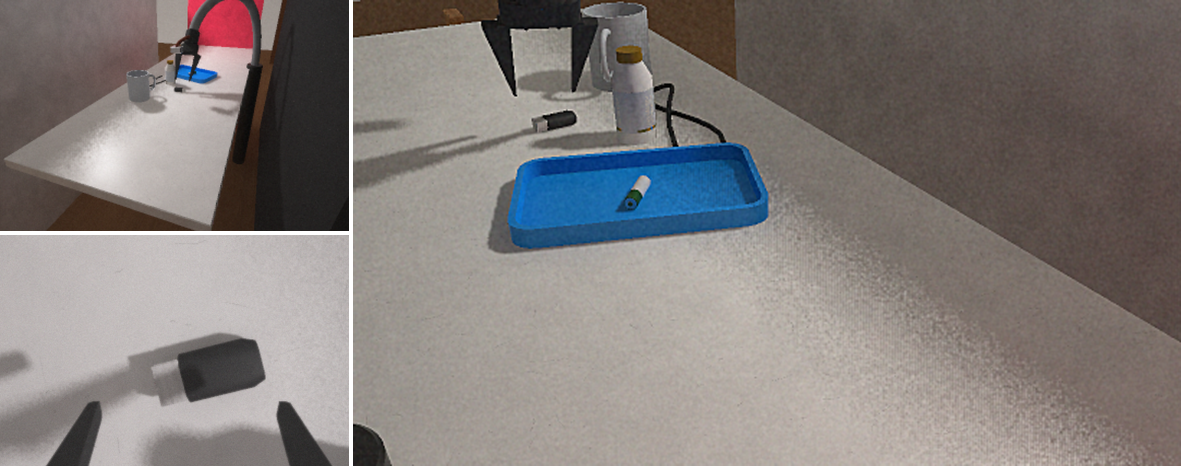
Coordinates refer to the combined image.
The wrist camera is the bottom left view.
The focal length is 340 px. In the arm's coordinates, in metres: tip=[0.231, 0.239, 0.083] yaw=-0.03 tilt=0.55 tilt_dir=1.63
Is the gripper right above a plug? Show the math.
Plug: pixel (210, 372)
Spot straight below the gripper: (194, 390)
Gap right in the picture ≈ 0.008 m
Gap up in the picture ≈ 0.009 m
Picture right, in the arm's axes = (cos(yaw), sin(yaw)) = (cos(-0.03), sin(-0.03)) = (1.000, -0.030)
Picture up, in the arm's axes = (-sin(yaw), cos(yaw)) = (0.030, 1.000)
Move = gap right × picture right + gap up × picture up = 0.008 × (1.000, -0.030) + 0.009 × (0.030, 1.000) = (0.008, 0.009) m
New position = tip + move = (0.231, 0.239) + (0.008, 0.009) = (0.239, 0.248) m
Length of the move = √(0.008² + 0.009²) = 0.012 m
Lined up (within 0.02 m)? 0.012 < 0.02, so yes
